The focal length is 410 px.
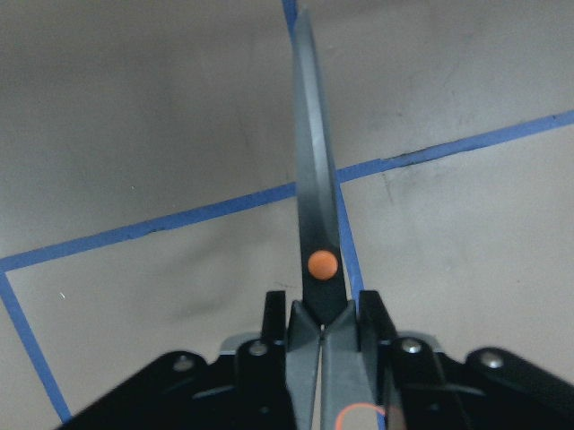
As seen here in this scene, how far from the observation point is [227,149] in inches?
11.15

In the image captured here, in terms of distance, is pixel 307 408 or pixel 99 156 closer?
pixel 307 408

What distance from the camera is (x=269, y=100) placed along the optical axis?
0.281 metres

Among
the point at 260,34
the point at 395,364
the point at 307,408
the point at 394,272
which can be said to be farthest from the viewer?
the point at 394,272

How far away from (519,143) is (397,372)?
0.266 metres

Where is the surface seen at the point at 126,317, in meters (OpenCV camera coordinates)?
(-0.118, 0.075, 0.298)

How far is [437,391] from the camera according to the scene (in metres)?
0.088

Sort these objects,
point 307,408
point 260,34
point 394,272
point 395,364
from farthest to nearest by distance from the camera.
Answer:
point 394,272, point 260,34, point 307,408, point 395,364

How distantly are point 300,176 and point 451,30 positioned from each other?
208mm

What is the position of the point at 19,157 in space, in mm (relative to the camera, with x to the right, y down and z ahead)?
(-178, -37, 271)

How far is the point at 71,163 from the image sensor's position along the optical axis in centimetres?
27.4

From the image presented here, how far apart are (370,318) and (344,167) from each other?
0.177m

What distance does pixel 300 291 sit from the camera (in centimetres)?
31.0

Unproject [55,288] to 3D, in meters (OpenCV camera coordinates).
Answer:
(-0.164, 0.052, 0.289)

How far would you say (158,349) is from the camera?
30.7cm

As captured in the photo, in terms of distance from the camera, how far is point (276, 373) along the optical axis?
0.319ft

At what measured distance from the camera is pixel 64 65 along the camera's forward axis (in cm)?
26.4

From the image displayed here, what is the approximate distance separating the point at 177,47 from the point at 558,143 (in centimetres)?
28.0

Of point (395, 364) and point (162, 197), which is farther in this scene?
point (162, 197)

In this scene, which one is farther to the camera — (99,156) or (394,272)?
(394,272)

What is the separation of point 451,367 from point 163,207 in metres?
0.225

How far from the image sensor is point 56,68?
264 mm

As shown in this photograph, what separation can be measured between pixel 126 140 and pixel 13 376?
0.189 metres
